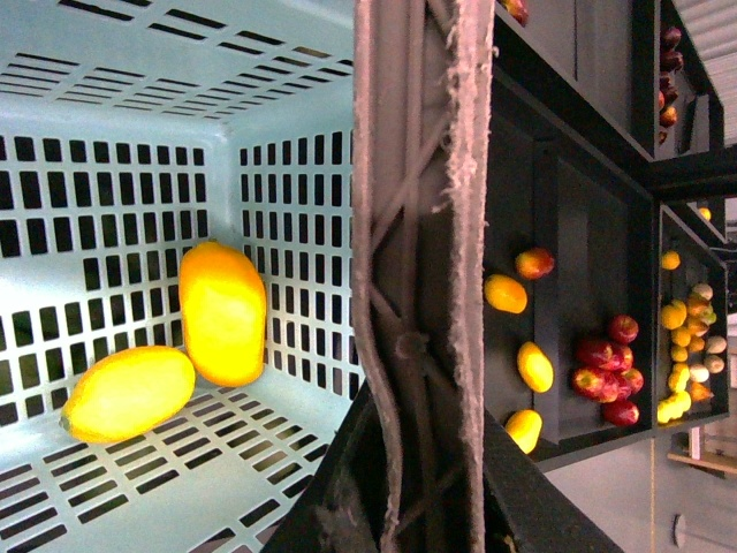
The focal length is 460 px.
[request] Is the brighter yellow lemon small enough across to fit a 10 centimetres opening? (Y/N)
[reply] Y.
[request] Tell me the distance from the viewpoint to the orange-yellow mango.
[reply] 30.4 centimetres.
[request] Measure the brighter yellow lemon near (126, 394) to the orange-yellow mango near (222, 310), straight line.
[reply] 7.6 centimetres.
